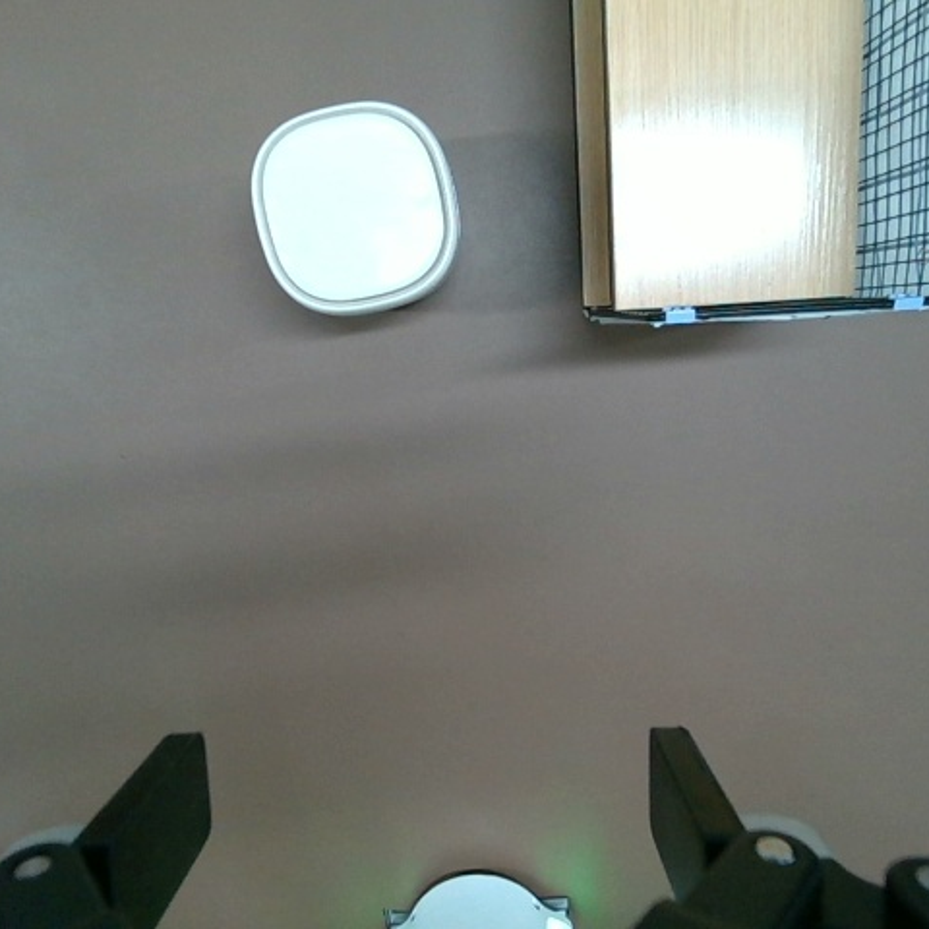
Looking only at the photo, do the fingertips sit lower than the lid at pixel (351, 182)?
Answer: yes
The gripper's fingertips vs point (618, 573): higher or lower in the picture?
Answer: lower
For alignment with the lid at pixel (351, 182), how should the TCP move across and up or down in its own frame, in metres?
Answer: left: 0.078 m, then up: 0.194 m
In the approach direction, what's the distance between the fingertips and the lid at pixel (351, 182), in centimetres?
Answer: 35.7 cm
